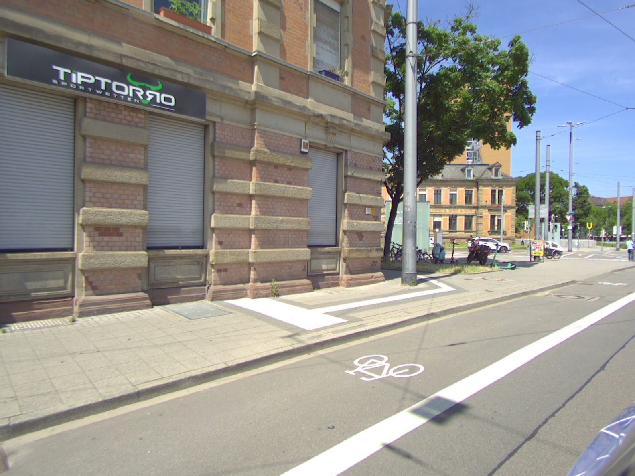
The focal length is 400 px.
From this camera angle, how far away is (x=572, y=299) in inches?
402

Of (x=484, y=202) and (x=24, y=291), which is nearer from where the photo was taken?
(x=24, y=291)

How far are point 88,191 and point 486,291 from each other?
9163 millimetres

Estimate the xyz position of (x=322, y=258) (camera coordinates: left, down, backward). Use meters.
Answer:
(-0.11, 0.48, -9.75)

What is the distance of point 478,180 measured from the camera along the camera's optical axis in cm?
6874

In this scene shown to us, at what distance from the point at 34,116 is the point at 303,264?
572cm

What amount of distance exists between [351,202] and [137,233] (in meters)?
5.45

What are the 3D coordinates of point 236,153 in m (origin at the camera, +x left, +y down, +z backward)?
(1.63, -1.62, -7.88)

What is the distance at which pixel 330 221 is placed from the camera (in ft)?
33.3

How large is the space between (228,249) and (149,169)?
2059mm

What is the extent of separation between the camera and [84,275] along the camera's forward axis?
6.03 metres

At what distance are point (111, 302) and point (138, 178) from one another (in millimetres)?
2004

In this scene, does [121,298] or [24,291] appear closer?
[24,291]

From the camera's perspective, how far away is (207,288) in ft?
24.9

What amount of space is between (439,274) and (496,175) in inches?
2386

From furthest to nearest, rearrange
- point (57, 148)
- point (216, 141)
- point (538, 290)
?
point (538, 290) → point (216, 141) → point (57, 148)

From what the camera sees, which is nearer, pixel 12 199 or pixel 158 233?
pixel 12 199

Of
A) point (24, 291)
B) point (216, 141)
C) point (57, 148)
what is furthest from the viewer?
point (216, 141)

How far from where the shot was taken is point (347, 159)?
33.5 ft

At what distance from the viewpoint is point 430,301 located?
8.49m

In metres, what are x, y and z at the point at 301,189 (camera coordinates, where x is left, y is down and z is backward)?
(0.38, -1.04, -8.94)

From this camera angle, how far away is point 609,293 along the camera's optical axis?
37.7 feet

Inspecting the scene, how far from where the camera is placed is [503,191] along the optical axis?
68494 millimetres
